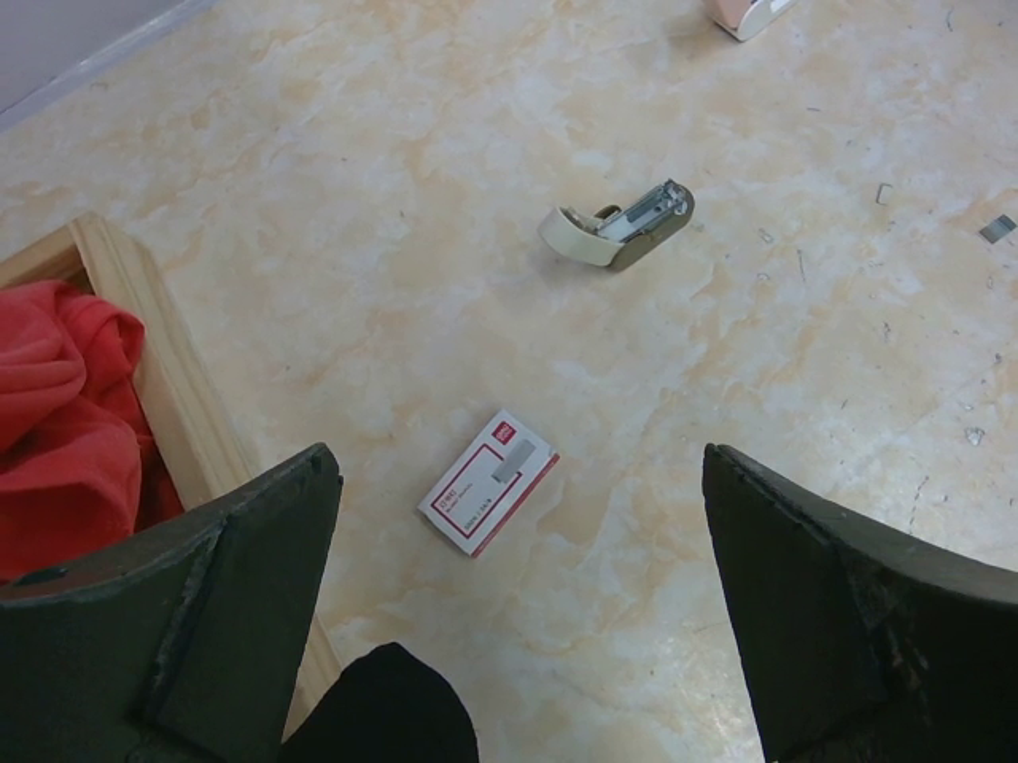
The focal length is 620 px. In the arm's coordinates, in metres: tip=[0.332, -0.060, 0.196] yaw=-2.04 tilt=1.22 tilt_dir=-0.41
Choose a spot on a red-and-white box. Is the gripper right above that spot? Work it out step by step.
Red-and-white box: pixel (506, 460)
Going straight down, the gripper lands at: (584, 536)
Error right in the picture ≈ -0.038 m
Error up in the picture ≈ 0.038 m
Picture right, in the arm's axes = (cos(yaw), sin(yaw)) = (cos(-2.04), sin(-2.04)) = (-0.452, -0.892)
Picture up, in the arm's axes = (-sin(yaw), cos(yaw)) = (0.892, -0.452)
Move = error right × picture right + error up × picture up = -0.038 × (-0.452, -0.892) + 0.038 × (0.892, -0.452) = (0.051, 0.017) m
New position = tip + move = (0.332, -0.060) + (0.051, 0.017) = (0.383, -0.043) m
Length of the move = √(0.051² + 0.017²) = 0.054 m
Lined up (within 0.02 m)? 0.054 ≥ 0.02, so no
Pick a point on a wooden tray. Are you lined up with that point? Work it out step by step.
Wooden tray: pixel (89, 255)
Going straight down, the gripper lands at: (584, 536)
Error right in the picture ≈ -0.263 m
Error up in the picture ≈ 0.150 m
Picture right, in the arm's axes = (cos(yaw), sin(yaw)) = (cos(-2.04), sin(-2.04)) = (-0.452, -0.892)
Picture up, in the arm's axes = (-sin(yaw), cos(yaw)) = (0.892, -0.452)
Move = error right × picture right + error up × picture up = -0.263 × (-0.452, -0.892) + 0.150 × (0.892, -0.452) = (0.253, 0.167) m
New position = tip + move = (0.332, -0.060) + (0.253, 0.167) = (0.585, 0.107) m
Length of the move = √(0.253² + 0.167²) = 0.303 m
Lined up (within 0.02 m)? 0.303 ≥ 0.02, so no
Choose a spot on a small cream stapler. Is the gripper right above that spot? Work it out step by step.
Small cream stapler: pixel (613, 239)
Going straight down, the gripper lands at: (584, 536)
Error right in the picture ≈ 0.023 m
Error up in the picture ≈ 0.153 m
Picture right, in the arm's axes = (cos(yaw), sin(yaw)) = (cos(-2.04), sin(-2.04)) = (-0.452, -0.892)
Picture up, in the arm's axes = (-sin(yaw), cos(yaw)) = (0.892, -0.452)
Move = error right × picture right + error up × picture up = 0.023 × (-0.452, -0.892) + 0.153 × (0.892, -0.452) = (0.126, -0.090) m
New position = tip + move = (0.332, -0.060) + (0.126, -0.090) = (0.458, -0.150) m
Length of the move = √(0.126² + (-0.090)²) = 0.155 m
Lined up (within 0.02 m)? 0.155 ≥ 0.02, so no
